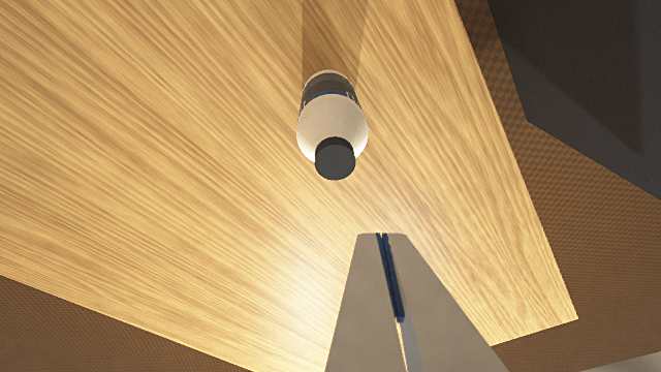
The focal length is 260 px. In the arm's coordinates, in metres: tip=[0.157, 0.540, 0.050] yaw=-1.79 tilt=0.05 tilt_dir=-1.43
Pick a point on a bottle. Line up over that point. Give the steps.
Bottle: pixel (330, 124)
Spot straight below the gripper: (352, 130)
Offset right in the picture ≈ -0.017 m
Offset up in the picture ≈ 0.006 m
Picture right, in the arm's axes = (cos(yaw), sin(yaw)) = (cos(-1.79), sin(-1.79)) = (-0.217, -0.976)
Picture up, in the arm's axes = (-sin(yaw), cos(yaw)) = (0.976, -0.217)
Move = offset right × picture right + offset up × picture up = -0.017 × (-0.217, -0.976) + 0.006 × (0.976, -0.217) = (0.010, 0.015) m
Target = tip + move = (0.157, 0.540) + (0.010, 0.015) = (0.167, 0.555) m
Length of the move = √(0.010² + 0.015²) = 0.018 m
Lined up before moving (within 0.02 m)? 0.018 < 0.02, so yes
